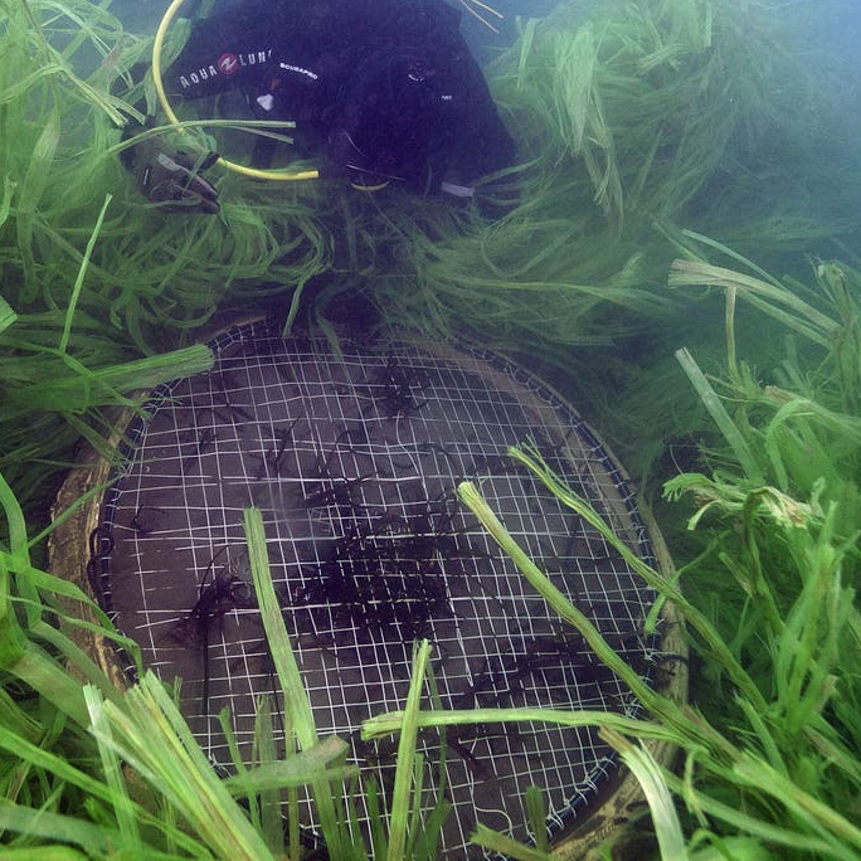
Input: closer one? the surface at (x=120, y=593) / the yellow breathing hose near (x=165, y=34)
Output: the surface at (x=120, y=593)
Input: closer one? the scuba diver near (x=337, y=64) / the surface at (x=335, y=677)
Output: the surface at (x=335, y=677)
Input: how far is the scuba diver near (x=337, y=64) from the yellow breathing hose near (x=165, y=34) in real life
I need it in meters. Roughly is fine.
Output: 0.3 metres
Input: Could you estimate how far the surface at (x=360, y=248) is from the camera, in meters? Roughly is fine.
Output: 1.4 metres
